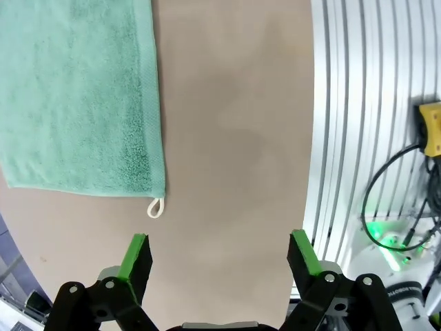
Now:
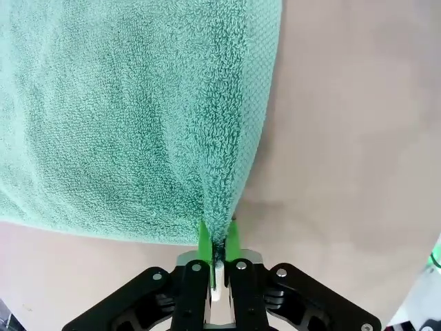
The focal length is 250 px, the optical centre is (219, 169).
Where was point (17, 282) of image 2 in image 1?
[37, 236]
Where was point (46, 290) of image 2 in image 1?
[57, 237]
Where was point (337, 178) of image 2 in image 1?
[199, 154]
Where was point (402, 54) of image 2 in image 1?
[231, 78]
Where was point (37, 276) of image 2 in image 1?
[51, 227]
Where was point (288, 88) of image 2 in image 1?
[164, 108]
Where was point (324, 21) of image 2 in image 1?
[179, 70]
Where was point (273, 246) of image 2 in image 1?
[174, 195]
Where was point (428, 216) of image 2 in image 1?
[285, 183]
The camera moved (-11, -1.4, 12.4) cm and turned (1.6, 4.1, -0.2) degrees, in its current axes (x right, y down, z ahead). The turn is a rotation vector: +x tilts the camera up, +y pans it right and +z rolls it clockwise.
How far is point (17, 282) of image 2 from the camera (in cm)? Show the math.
Same point in image 1: (37, 236)
Lens distortion: too large to triangulate
Depth by eye ~ 23.6 cm
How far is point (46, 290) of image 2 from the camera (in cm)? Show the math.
Same point in image 1: (57, 237)
Lens distortion: too large to triangulate
Depth by eye ~ 22.5 cm
